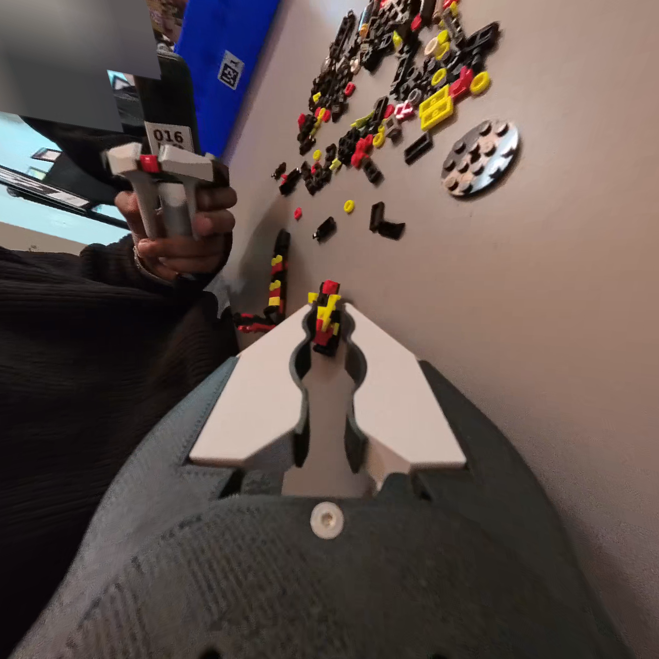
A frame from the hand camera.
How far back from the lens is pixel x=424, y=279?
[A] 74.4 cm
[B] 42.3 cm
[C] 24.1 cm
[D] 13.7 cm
[D] 13.7 cm
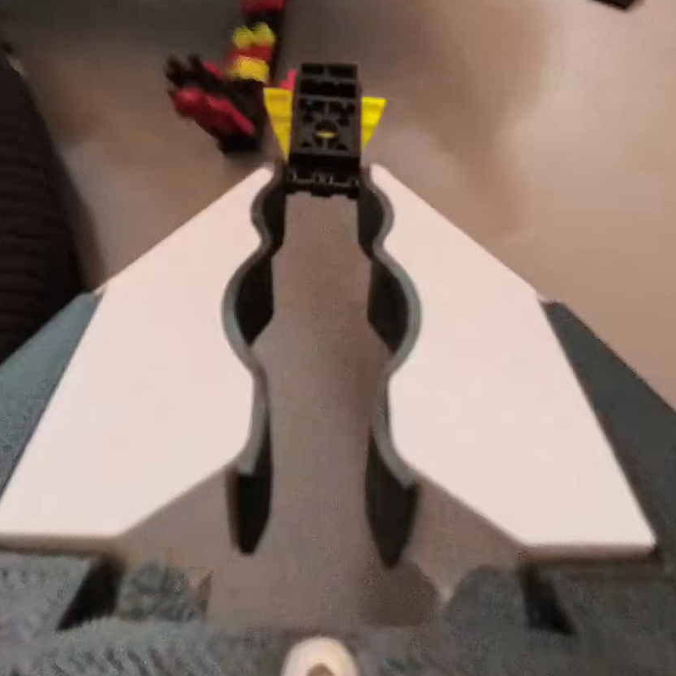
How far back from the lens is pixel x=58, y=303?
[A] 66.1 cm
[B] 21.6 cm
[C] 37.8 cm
[B] 21.6 cm
